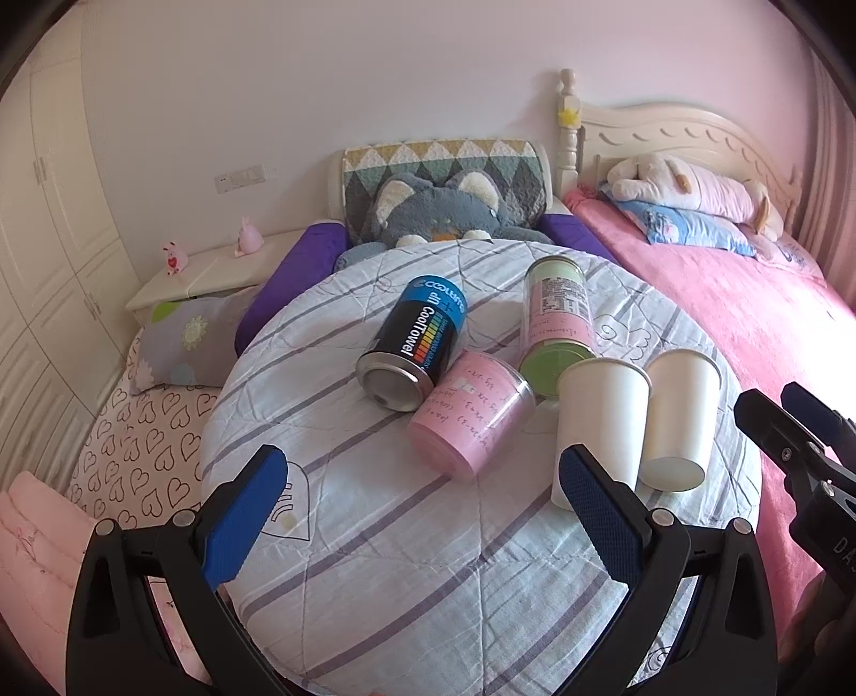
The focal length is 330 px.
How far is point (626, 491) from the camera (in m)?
0.075
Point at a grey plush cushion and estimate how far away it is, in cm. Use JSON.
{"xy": [188, 339], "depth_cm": 88.3}
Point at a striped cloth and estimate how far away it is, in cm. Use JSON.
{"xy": [384, 576], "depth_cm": 16.8}
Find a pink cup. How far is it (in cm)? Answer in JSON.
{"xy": [482, 400], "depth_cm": 20.0}
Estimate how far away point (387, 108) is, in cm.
94.4
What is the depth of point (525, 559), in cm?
16.8
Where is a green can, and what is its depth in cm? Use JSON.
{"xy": [557, 317], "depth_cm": 24.0}
